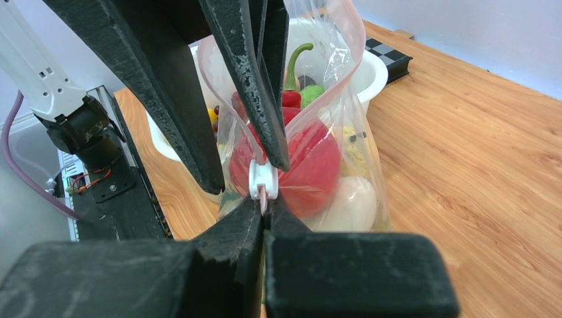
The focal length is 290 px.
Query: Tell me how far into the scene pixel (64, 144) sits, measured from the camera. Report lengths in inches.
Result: The camera is 17.9 inches from pixel (64, 144).
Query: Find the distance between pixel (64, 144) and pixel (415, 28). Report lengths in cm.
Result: I'd say 81.1 centimeters.
